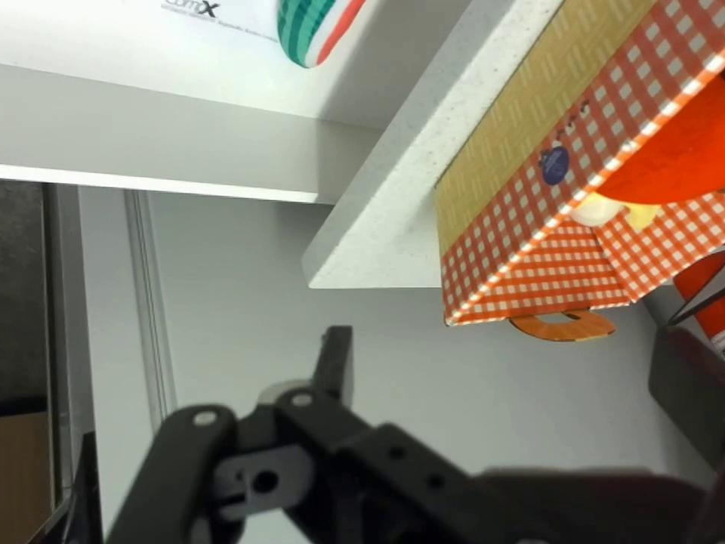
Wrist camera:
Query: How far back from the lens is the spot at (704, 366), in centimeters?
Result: 12.9
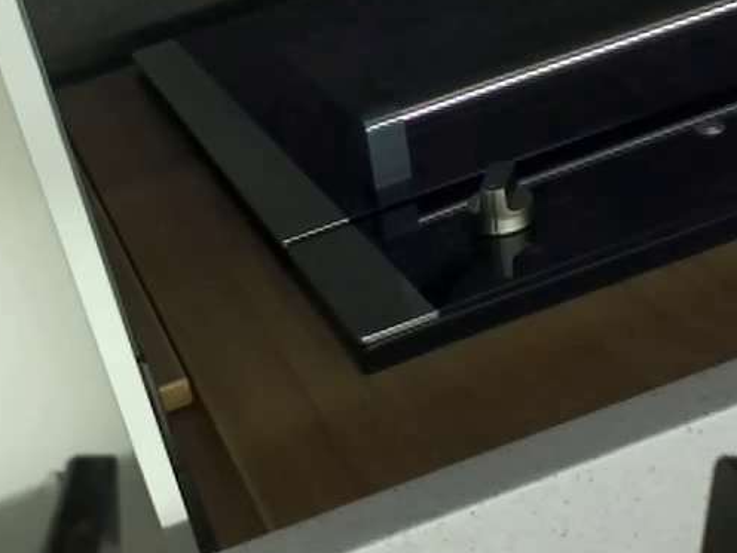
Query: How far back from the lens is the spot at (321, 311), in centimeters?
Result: 63.1
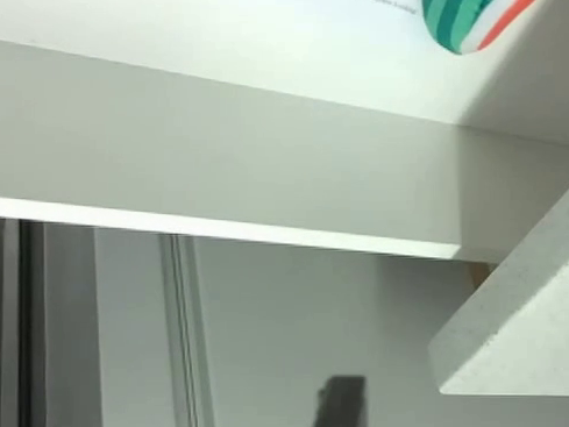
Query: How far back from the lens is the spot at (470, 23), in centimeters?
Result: 40.0
